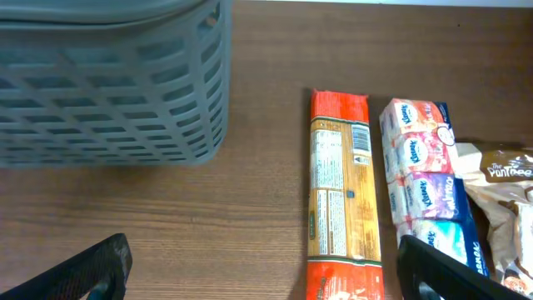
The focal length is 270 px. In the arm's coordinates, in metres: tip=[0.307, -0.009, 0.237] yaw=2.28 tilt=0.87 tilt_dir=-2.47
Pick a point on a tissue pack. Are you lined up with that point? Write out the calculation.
Tissue pack: at (420, 183)
Spot straight below the gripper: (255, 269)
Gap right in the image: about 0.187 m
Gap up in the image: about 0.089 m
Image right, in the arm's axes = (cos(yaw), sin(yaw)) = (cos(2.28), sin(2.28)) = (-0.651, 0.759)
Image up, in the arm's axes = (-sin(yaw), cos(yaw)) = (-0.759, -0.651)
Move = gap right * image right + gap up * image up = 0.187 * (-0.651, 0.759) + 0.089 * (-0.759, -0.651) = (-0.189, 0.084) m
Target = tip + move = (0.307, -0.009) + (-0.189, 0.084) = (0.118, 0.075) m
Distance to move = sqrt((-0.189)^2 + 0.084^2) = 0.207 m
Lined up (within 0.02 m)? 0.207 >= 0.02, so no
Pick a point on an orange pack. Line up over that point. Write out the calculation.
Orange pack: at (341, 192)
Spot straight below the gripper: (255, 269)
Gap right in the image: about 0.101 m
Gap up in the image: about 0.086 m
Image right, in the arm's axes = (cos(yaw), sin(yaw)) = (cos(2.28), sin(2.28)) = (-0.651, 0.759)
Image up, in the arm's axes = (-sin(yaw), cos(yaw)) = (-0.759, -0.651)
Move = gap right * image right + gap up * image up = 0.101 * (-0.651, 0.759) + 0.086 * (-0.759, -0.651) = (-0.131, 0.021) m
Target = tip + move = (0.307, -0.009) + (-0.131, 0.021) = (0.176, 0.012) m
Distance to move = sqrt((-0.131)^2 + 0.021^2) = 0.133 m
Lined up already (within 0.02 m)? 0.133 >= 0.02, so no
